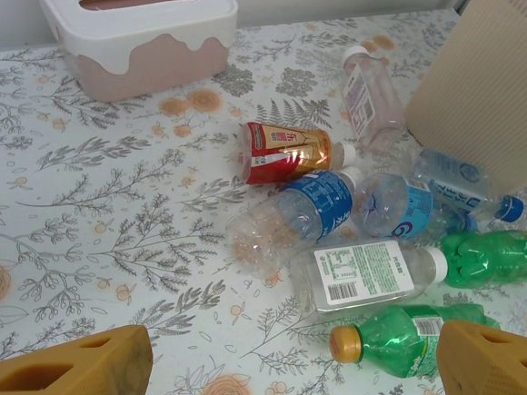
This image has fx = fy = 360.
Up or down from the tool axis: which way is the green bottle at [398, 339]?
It's down in the gripper's frame.
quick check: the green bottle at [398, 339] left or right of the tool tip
Right, that's it.
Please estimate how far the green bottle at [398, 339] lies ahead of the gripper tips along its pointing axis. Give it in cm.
15.5 centimetres.
